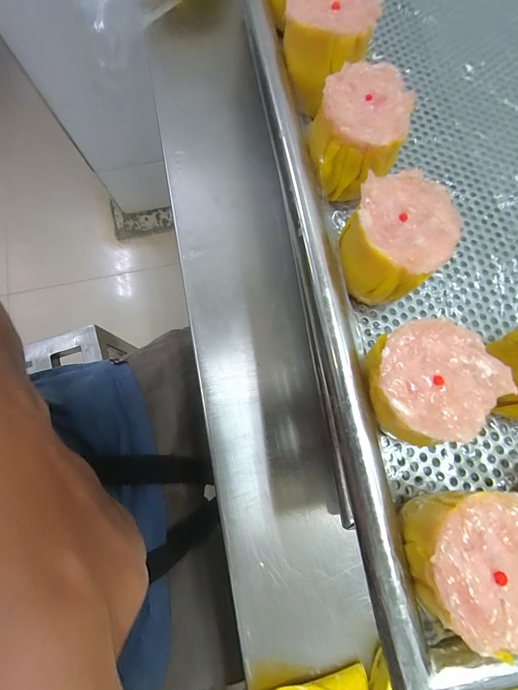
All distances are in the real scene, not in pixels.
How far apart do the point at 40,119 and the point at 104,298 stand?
534mm

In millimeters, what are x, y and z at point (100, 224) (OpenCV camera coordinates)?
(-572, -434, 1145)

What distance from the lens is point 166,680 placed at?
353 millimetres

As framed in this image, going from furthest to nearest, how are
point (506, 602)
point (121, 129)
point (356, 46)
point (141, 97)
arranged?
point (121, 129), point (141, 97), point (356, 46), point (506, 602)

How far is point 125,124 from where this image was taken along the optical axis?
2.632ft

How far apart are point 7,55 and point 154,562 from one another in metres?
1.078

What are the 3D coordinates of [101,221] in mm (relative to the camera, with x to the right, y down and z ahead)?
(-566, -445, 1145)

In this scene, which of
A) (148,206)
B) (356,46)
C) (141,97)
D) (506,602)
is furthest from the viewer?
(148,206)

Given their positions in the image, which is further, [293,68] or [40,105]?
[40,105]

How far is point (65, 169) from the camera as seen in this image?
3.442 feet

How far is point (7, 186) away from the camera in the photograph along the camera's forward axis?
3.884ft

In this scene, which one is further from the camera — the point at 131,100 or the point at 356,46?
the point at 131,100

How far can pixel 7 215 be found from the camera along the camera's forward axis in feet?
4.100

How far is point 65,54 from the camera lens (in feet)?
2.068

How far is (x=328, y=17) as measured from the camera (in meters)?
0.127

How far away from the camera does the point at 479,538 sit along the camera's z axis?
0.079m

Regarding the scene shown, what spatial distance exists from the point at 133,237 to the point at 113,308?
271mm

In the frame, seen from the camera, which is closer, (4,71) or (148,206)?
(4,71)

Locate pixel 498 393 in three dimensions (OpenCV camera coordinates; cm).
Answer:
(6.6, 1.3, 8.9)

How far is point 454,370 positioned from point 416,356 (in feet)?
0.036

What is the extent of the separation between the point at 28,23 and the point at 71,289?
2.407ft

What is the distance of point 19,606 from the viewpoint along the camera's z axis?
7.4cm

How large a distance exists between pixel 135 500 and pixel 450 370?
0.360 metres
